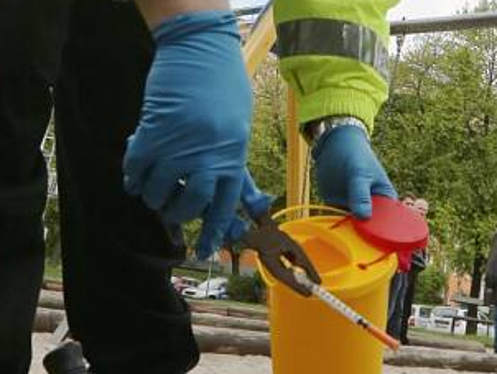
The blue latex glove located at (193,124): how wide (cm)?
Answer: Approximately 10.8 cm
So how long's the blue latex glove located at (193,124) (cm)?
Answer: Approximately 24.2 cm
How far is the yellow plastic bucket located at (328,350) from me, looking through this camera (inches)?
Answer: Approximately 66.2 in
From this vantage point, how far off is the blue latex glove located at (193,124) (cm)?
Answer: Approximately 137.9 cm
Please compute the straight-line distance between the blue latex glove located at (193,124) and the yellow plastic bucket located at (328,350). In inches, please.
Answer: Approximately 16.8 in
